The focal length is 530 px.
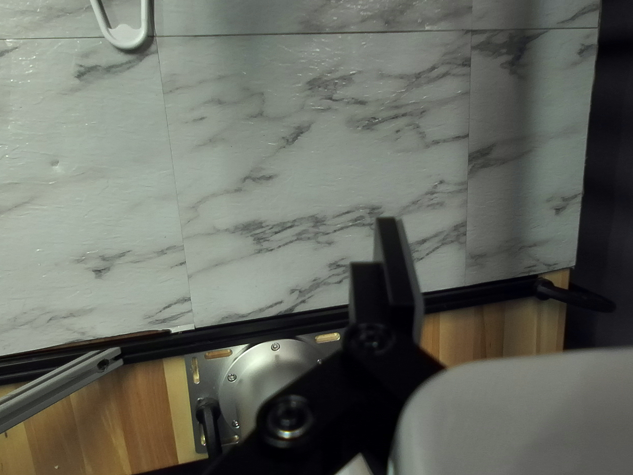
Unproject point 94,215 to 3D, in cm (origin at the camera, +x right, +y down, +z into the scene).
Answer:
(-20.4, -2.0, 49.5)

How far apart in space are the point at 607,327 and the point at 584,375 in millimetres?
812

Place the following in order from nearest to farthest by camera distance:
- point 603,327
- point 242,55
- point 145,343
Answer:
1. point 242,55
2. point 145,343
3. point 603,327

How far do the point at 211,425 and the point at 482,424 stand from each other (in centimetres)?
54.7

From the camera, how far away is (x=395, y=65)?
0.537m

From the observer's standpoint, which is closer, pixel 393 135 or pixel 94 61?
pixel 94 61

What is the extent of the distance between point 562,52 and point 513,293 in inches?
11.04

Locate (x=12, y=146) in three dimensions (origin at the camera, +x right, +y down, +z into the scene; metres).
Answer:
(-0.261, -0.078, 0.462)

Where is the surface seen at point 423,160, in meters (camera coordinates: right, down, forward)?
(0.116, -0.083, 0.572)

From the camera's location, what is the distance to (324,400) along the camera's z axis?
9.6cm

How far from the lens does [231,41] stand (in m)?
0.489

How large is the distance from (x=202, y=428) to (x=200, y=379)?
6.0cm

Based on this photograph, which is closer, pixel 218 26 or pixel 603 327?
pixel 218 26

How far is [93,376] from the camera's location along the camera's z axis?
495 mm

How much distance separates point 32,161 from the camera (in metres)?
0.470

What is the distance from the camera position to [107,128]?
479mm

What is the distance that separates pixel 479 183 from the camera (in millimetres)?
598

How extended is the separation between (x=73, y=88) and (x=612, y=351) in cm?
48.4

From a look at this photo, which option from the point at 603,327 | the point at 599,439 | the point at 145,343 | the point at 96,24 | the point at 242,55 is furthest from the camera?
the point at 603,327

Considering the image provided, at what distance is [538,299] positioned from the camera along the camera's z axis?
0.662 meters

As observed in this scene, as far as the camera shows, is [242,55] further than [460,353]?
No

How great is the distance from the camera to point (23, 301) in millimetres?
497

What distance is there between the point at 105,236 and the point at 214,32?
213 mm
